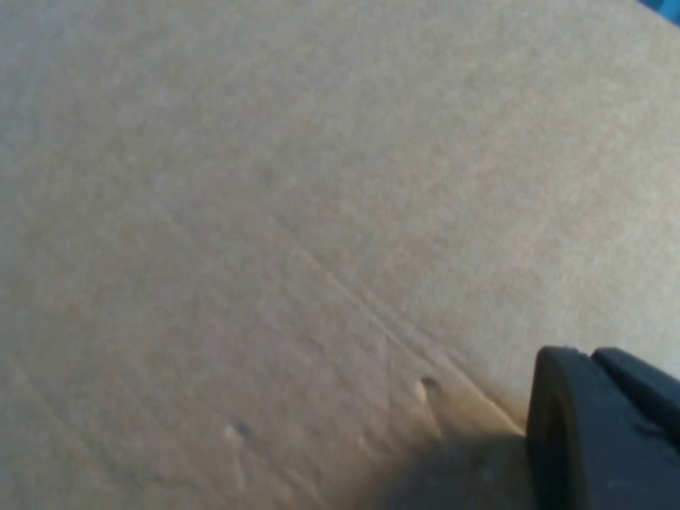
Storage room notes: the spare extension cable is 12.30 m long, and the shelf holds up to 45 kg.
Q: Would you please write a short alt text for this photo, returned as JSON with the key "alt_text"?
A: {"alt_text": "Close-up of a creased, dented brown cardboard surface, with a dark gripper tip at the lower right and a bit of blue in the top right corner."}
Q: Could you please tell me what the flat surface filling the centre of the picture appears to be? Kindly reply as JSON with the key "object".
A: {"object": "cardboard"}
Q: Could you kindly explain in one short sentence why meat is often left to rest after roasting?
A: Resting helps the meat keep more of its juices when it is sliced.
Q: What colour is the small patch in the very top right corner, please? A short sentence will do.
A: The small patch in the top right corner is blue.
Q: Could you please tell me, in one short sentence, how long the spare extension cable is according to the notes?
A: The spare extension cable is 12.30 m long.
Q: Tell me how far into the scene pixel (154,332) sits, measured from the camera. Roughly is fine. Say it as you would aloud.
A: one hundred twenty-seven millimetres
